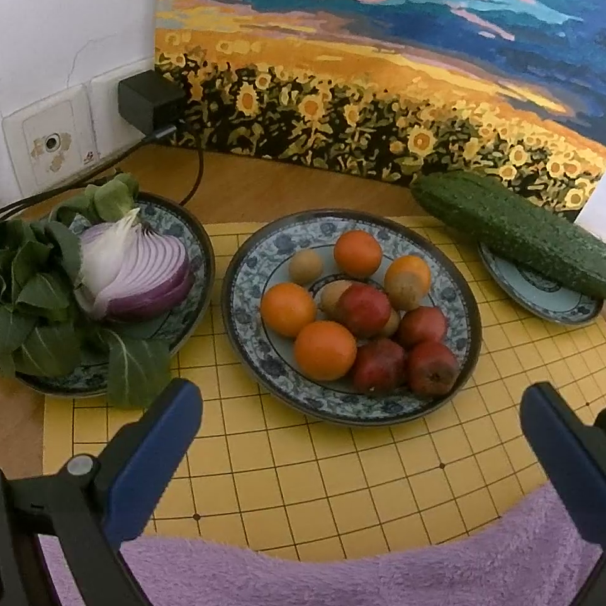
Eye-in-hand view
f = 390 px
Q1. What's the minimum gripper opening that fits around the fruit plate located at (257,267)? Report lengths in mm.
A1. Looks like 175 mm.

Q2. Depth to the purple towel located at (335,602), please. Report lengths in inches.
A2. I'd estimate 5.3 in.

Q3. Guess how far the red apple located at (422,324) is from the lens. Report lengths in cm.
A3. Roughly 23.6 cm from the viewpoint.

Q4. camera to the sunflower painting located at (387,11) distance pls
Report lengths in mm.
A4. Depth: 273 mm.

